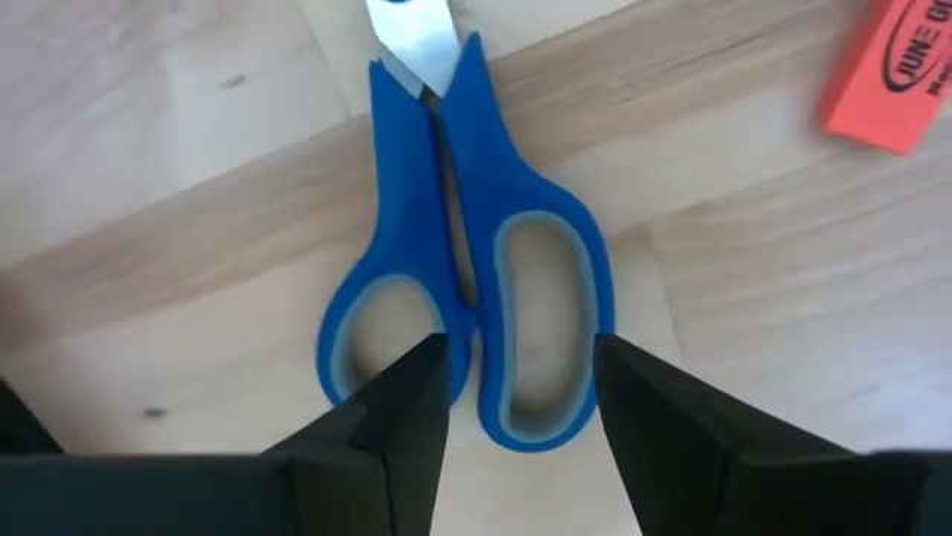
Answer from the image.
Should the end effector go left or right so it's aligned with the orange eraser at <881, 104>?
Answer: right
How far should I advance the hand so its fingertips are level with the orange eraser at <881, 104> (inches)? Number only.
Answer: 0.6
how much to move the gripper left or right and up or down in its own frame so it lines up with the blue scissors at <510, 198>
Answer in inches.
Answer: 0.1 left, 1.3 up
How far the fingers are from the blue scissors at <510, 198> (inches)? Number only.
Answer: 1.4
